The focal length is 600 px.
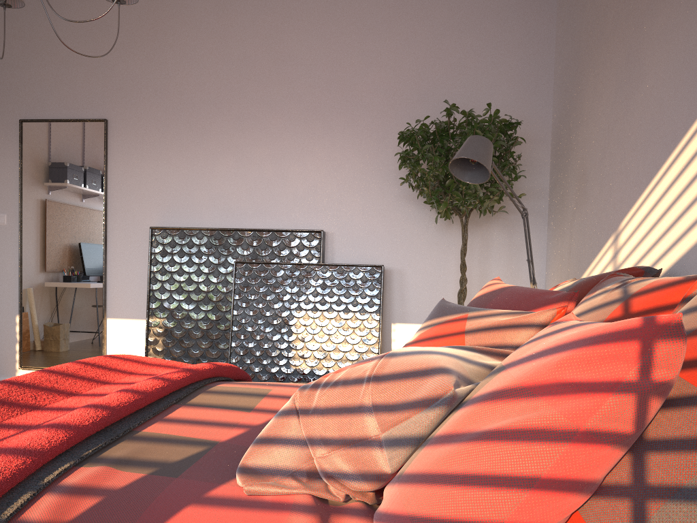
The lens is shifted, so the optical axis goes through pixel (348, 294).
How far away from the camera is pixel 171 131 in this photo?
431 cm

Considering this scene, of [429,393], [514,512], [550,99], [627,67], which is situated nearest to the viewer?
[514,512]

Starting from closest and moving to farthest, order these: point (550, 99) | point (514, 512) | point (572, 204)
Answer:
point (514, 512) → point (572, 204) → point (550, 99)

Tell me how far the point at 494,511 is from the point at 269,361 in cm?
326

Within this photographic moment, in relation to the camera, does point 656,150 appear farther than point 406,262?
No

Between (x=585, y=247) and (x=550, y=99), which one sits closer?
(x=585, y=247)

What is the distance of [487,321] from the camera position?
1840 mm

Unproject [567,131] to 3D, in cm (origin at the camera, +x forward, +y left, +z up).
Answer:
(350, -127, 95)

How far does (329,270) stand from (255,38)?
172 centimetres

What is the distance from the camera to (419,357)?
1235mm

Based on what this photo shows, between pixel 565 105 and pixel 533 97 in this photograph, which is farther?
pixel 533 97

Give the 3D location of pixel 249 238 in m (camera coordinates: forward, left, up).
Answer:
(4.19, 0.69, 0.39)

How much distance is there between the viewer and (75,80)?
4.39 metres

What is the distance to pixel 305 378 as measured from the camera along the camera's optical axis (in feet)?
13.1

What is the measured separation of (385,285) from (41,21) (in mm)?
3169

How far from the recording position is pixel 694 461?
0.80 meters

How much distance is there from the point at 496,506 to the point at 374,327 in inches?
122

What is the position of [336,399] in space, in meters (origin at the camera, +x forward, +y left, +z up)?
(1.29, 0.03, -0.22)

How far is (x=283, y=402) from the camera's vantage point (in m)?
2.02

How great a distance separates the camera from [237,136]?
14.0ft

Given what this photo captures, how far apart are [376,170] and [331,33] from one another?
989mm

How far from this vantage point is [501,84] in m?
4.00

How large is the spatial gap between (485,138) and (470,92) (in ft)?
4.85
